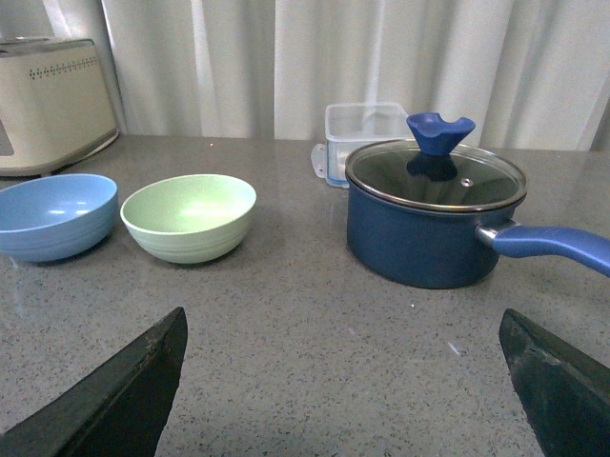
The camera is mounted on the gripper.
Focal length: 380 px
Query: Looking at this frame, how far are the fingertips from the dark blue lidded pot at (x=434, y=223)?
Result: 23.2 centimeters
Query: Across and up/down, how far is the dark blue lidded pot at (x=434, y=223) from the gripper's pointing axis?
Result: right 9.6 centimeters and down 7.8 centimeters
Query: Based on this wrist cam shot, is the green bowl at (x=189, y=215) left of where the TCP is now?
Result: yes
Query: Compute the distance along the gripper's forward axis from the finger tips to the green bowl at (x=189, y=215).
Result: 31.6 centimeters
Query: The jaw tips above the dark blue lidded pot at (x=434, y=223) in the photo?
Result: no
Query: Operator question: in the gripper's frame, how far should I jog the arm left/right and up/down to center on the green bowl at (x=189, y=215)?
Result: left 14.4 centimeters and down 13.4 centimeters
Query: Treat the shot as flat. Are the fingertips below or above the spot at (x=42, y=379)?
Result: above
